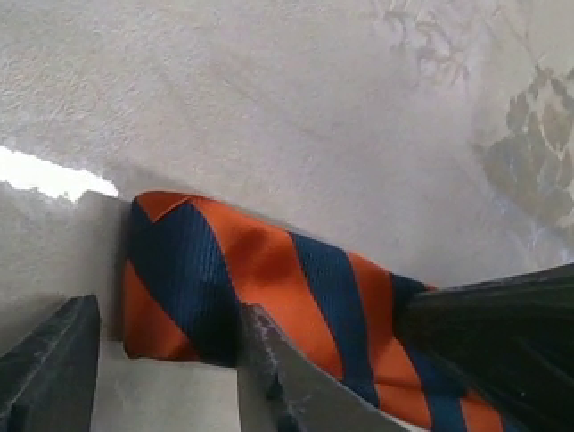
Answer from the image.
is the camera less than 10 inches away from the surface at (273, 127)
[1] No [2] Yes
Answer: 2
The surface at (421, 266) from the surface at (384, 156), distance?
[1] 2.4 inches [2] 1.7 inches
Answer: 2
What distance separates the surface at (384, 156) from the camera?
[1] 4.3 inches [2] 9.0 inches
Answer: 2
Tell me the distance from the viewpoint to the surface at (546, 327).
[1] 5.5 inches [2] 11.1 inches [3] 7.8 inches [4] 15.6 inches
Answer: 3
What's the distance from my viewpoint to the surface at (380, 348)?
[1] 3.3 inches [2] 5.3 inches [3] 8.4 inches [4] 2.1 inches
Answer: 3
